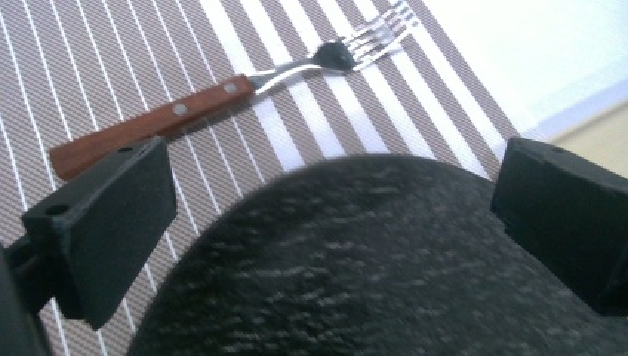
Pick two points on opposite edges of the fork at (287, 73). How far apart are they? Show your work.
True size ≈ 21.5 cm
Endpoints: (56, 171), (416, 19)
Size in the image = √((416 − 56)² + (171 − 19)²) = 391 px
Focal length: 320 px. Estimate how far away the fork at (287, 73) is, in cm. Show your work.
Distance = focal length × true size / size in the image = 320 × 21.5 / 391 = 17.6 cm
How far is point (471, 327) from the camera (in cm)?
14.1
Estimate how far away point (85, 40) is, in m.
0.171
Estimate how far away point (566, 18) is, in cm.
22.7
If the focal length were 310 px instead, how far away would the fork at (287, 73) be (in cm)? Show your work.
Distance = focal length × true size / size in the image = 310 × 21.5 / 391 = 17.0 cm
